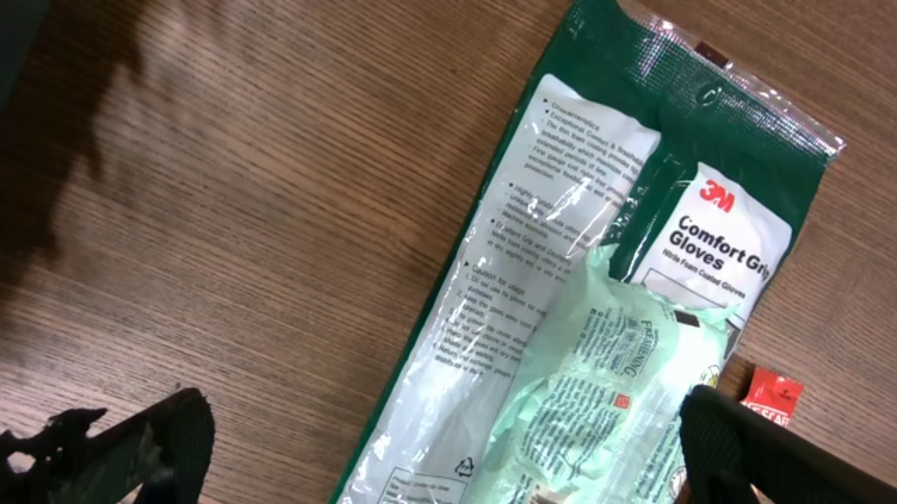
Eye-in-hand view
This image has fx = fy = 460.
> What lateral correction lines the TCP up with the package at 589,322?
Right 0.047 m.
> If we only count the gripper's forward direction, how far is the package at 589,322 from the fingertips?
0.056 m.
